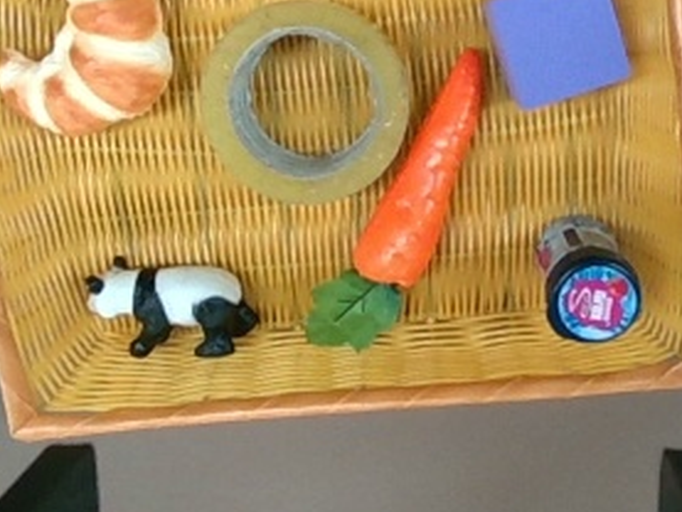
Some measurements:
What depth does the camera see the purple block at? In centimeters, please. Return JSON.
=> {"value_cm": 49.0}
What depth does the camera see the toy carrot at? In centimeters, please. Return JSON.
=> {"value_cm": 54.4}
What depth does the camera see the tape at? In centimeters, please. Return JSON.
=> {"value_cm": 51.7}
What depth does the camera see the croissant at? In centimeters, please. Return JSON.
=> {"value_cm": 50.6}
Planning a pinch grasp on the tape: how wide is it? In centimeters, please. Return JSON.
=> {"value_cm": 11.0}
